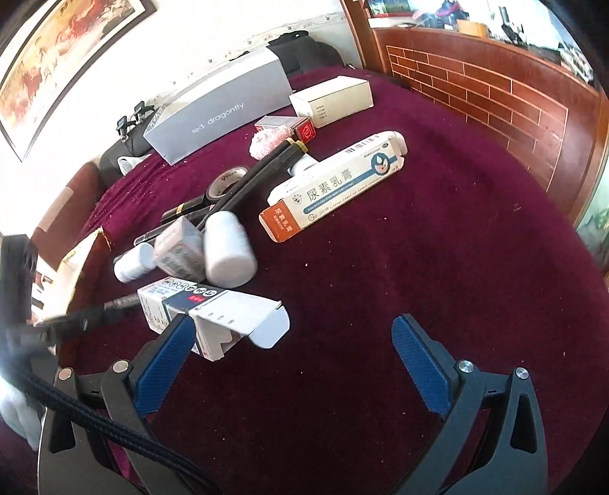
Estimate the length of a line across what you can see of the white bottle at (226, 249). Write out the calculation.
Physical size ≈ 3.3 cm
Opposite edges: (204, 251), (251, 248)
Size in the image = sqrt((251 - 204)^2 + (251 - 248)^2) = 47 px
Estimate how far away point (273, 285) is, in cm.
16.4
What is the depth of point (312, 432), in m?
0.10
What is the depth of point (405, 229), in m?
0.15
